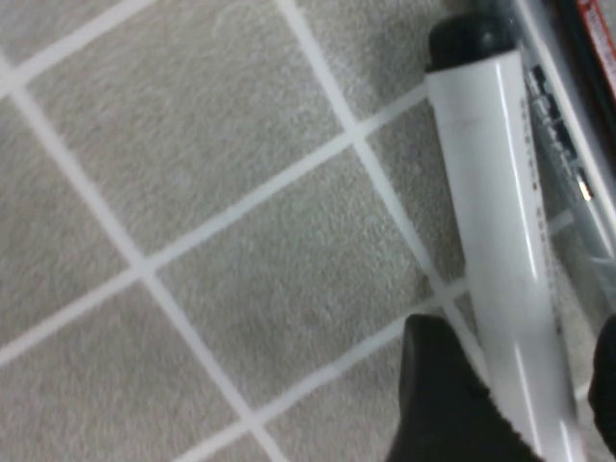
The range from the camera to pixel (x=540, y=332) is 112 mm.
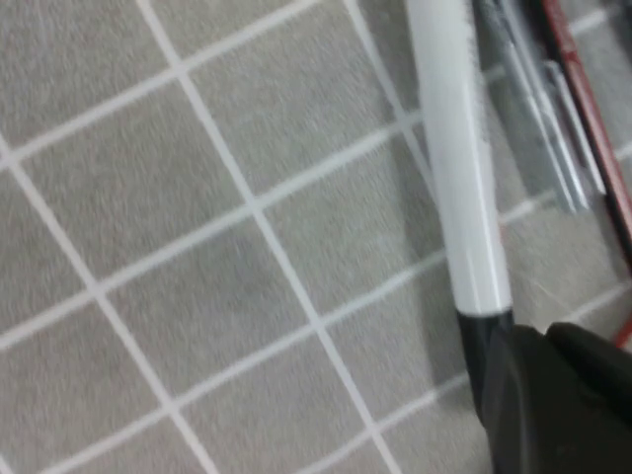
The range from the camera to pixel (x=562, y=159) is 169 mm.
